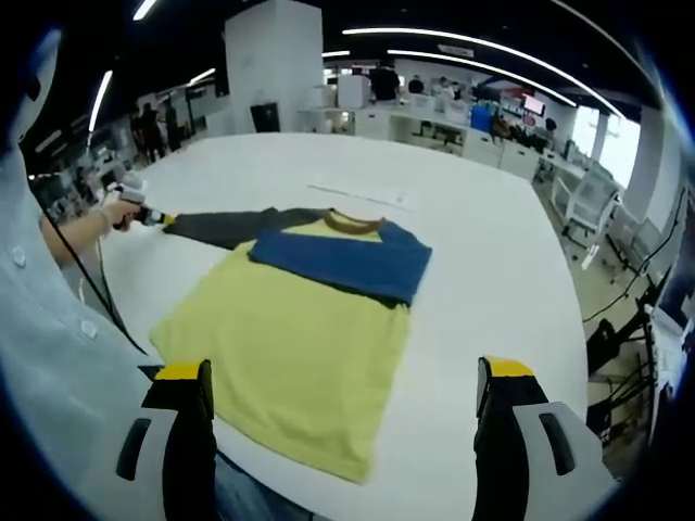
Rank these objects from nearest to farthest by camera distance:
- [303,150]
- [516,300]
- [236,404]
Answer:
[236,404], [516,300], [303,150]

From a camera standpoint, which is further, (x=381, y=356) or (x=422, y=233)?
(x=422, y=233)

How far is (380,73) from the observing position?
3.189 meters

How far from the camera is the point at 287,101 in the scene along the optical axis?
2.387m

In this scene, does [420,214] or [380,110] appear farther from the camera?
[380,110]

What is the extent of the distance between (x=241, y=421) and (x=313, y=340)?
14.2cm

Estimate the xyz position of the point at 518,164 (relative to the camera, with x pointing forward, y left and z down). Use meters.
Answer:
(1.573, -1.668, -0.921)

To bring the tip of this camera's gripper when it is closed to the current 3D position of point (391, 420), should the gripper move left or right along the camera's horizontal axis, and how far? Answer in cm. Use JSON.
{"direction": "right", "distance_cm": 4.2}

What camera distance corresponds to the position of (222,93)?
2.483m

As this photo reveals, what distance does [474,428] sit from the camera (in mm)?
182

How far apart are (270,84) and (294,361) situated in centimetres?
322.8

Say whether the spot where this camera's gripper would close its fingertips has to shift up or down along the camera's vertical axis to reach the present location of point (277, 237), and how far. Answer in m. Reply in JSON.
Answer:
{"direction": "up", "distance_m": 0.103}

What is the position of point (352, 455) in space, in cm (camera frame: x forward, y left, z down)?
(17.3, -0.9, 19.9)

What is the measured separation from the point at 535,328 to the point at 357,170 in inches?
25.27

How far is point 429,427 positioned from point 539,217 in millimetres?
687

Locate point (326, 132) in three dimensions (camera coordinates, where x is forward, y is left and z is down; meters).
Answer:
(2.772, 0.228, -1.738)

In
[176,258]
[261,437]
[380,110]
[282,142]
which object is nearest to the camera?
[261,437]

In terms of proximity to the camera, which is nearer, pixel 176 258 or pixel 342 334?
pixel 342 334

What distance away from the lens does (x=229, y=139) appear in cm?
129.9

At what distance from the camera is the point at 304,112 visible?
2.660 m

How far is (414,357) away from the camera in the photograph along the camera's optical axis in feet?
0.856

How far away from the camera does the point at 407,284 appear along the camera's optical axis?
33.7 cm

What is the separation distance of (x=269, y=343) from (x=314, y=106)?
9.199 ft

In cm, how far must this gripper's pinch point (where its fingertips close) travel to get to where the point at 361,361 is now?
14.7

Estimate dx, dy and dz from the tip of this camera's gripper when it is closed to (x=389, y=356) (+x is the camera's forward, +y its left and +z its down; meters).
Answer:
(0.133, -0.045, 0.061)

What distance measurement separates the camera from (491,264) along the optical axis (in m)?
0.378

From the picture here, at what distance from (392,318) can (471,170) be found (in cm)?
75.1
